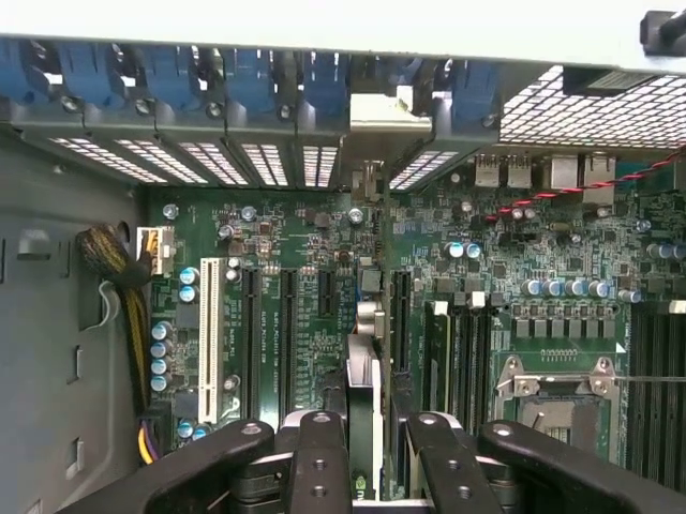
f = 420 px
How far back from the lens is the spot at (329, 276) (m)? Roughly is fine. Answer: Around 0.23 m.
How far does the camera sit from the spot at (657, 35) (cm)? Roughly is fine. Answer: Around 9 cm.
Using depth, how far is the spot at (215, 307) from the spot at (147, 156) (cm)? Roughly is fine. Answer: Around 9 cm.
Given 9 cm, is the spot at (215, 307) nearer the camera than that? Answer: No.
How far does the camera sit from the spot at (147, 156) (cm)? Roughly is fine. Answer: Around 16 cm.
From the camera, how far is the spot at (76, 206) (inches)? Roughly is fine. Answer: Around 7 in.
